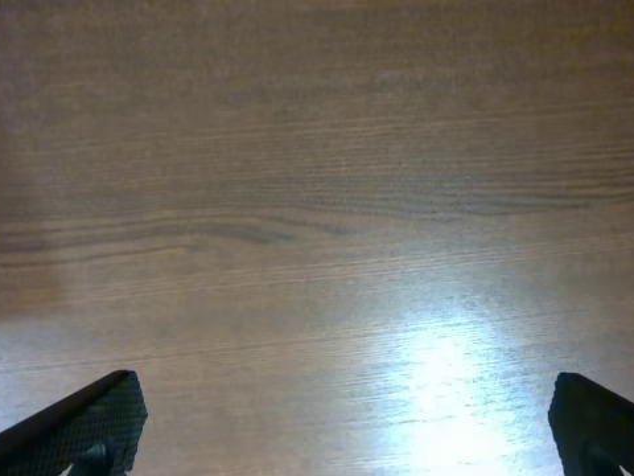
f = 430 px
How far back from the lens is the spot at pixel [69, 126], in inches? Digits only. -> 10.2
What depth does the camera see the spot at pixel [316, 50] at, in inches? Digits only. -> 10.0
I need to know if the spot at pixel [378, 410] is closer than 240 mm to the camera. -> no
